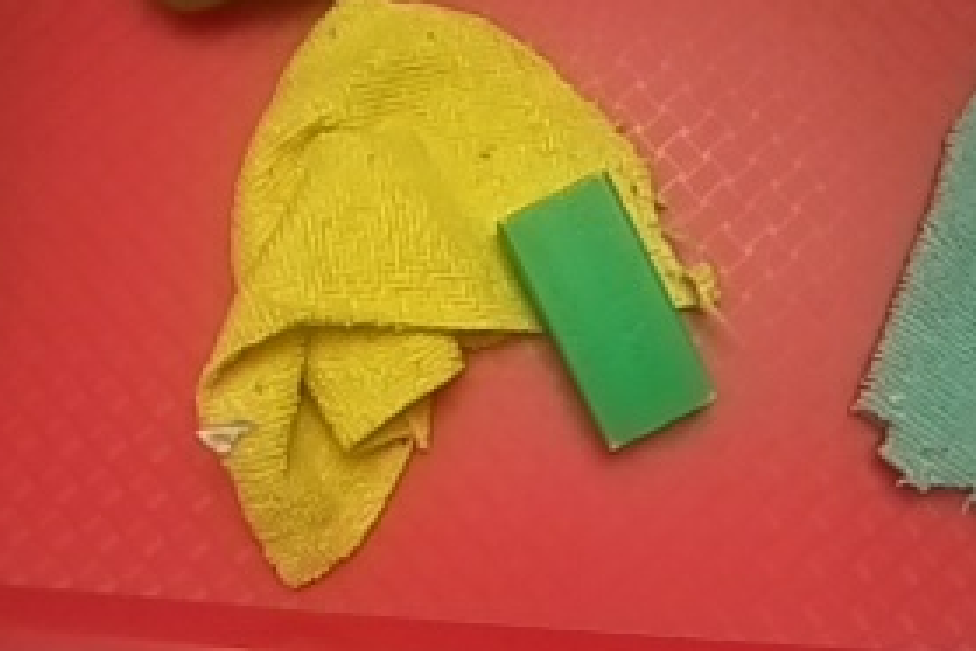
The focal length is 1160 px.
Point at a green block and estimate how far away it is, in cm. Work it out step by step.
Pixel: (606, 313)
Edges: (550, 196), (664, 424)
Span in the image = √((664 - 550)² + (424 - 196)²) = 255 px
Physical span ≈ 6.0 cm
Distance = focal length × physical span / span in the image = 1160 × 6.0 / 255 = 27.3 cm
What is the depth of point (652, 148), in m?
0.29
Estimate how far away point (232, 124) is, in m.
0.30
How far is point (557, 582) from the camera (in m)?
0.28
